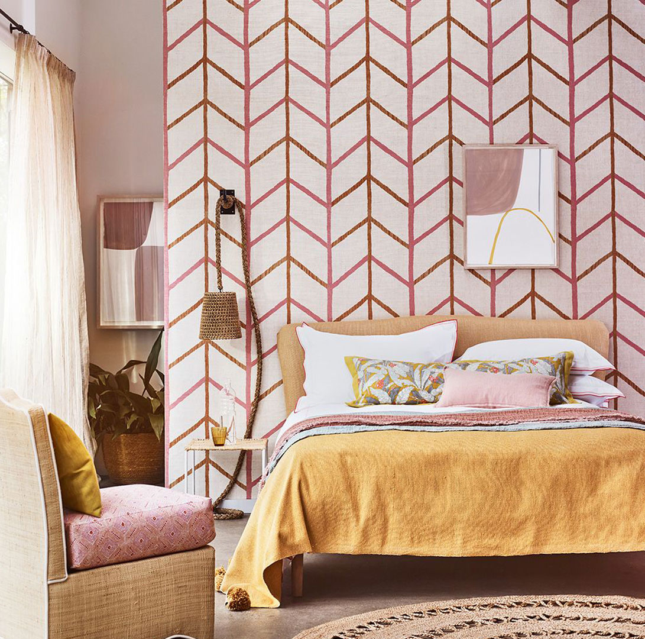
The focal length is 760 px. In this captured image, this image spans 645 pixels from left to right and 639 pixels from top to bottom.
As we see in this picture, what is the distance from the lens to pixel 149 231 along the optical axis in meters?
5.14

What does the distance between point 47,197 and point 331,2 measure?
1.96 meters

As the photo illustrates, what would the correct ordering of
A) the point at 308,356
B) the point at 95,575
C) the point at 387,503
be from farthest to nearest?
the point at 308,356 > the point at 387,503 > the point at 95,575

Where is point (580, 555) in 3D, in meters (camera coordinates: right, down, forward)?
(1.13, 1.03, 3.30)

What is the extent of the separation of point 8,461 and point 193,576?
63 cm

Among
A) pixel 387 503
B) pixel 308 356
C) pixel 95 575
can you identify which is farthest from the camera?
pixel 308 356

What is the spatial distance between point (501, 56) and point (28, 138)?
2.67 meters

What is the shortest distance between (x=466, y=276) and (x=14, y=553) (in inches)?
116

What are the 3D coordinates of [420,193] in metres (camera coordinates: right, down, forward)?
(0.56, -0.72, 4.35)

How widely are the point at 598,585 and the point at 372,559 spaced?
94cm

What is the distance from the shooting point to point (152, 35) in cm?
520

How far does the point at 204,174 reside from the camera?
430 centimetres

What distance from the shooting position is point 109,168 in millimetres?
5188

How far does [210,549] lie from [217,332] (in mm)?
1845

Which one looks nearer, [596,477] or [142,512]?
[142,512]

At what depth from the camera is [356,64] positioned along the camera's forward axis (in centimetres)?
435

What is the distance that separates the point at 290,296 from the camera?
14.1 ft

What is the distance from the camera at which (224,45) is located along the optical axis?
4.32 m

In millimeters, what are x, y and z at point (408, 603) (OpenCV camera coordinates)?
(307, 1009, 2684)

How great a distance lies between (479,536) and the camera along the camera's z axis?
2.59 metres

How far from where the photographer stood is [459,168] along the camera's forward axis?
437 centimetres

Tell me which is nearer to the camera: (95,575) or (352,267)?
(95,575)
